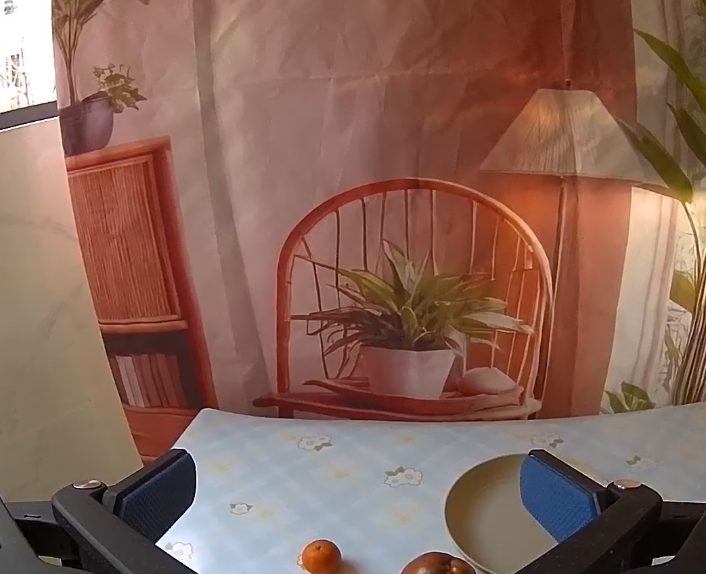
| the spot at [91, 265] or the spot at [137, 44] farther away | the spot at [91, 265] |
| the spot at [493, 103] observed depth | 61.2 centimeters |
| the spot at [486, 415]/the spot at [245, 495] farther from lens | the spot at [486, 415] |
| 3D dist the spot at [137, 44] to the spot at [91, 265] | 35.9 centimeters |
